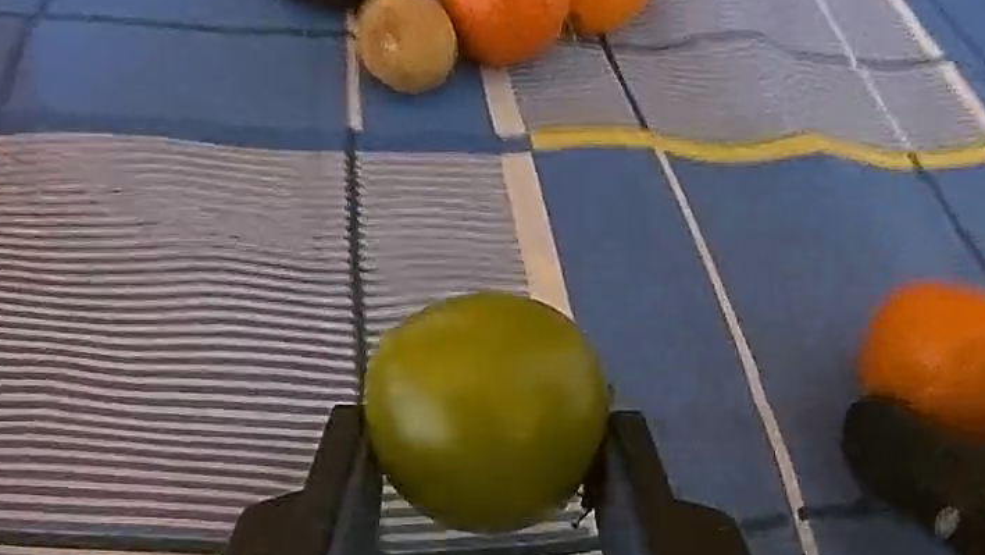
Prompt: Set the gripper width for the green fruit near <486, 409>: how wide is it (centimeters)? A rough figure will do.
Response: 3

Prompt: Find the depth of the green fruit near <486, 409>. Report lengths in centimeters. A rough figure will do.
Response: 10

